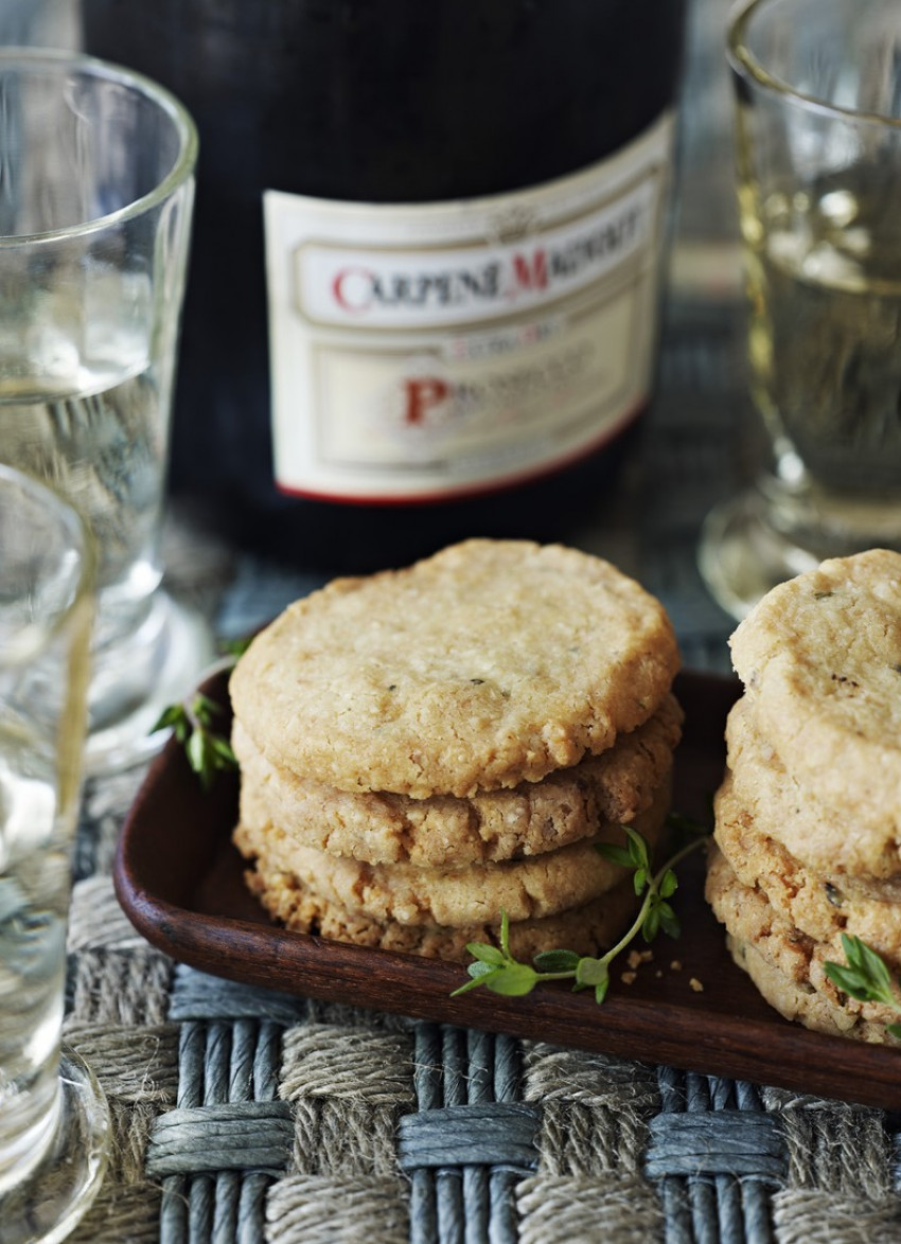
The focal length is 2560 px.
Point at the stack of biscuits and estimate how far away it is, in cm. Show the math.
Position in the image: (458, 749)
Opposite edges: (237, 846), (674, 652)
Apparent size = sqrt((674 - 237)^2 + (846 - 652)^2) = 478 px
Physical size ≈ 6.8 cm
Depth = focal length * physical size / apparent size = 2560 * 6.8 / 478 = 36.4 cm
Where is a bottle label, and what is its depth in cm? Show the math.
Position in the image: (462, 330)
Opposite edges: (276, 412), (659, 244)
Apparent size = sqrt((659 - 276)^2 + (412 - 244)^2) = 418 px
Physical size ≈ 7.5 cm
Depth = focal length * physical size / apparent size = 2560 * 7.5 / 418 = 45.9 cm
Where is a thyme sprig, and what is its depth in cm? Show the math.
Position in the image: (570, 962)
Opposite edges: (453, 996), (705, 837)
Apparent size = sqrt((705 - 453)^2 + (996 - 837)^2) = 298 px
Physical size ≈ 4.1 cm
Depth = focal length * physical size / apparent size = 2560 * 4.1 / 298 = 35.2 cm
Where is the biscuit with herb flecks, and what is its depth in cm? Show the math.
Position in the image: (458, 671)
Opposite edges: (234, 708), (671, 637)
Apparent size = sqrt((671 - 234)^2 + (708 - 637)^2) = 443 px
Physical size ≈ 6.4 cm
Depth = focal length * physical size / apparent size = 2560 * 6.4 / 443 = 37.0 cm
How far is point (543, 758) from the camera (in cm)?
35.0
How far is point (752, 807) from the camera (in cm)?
35.0
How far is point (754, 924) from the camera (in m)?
0.357
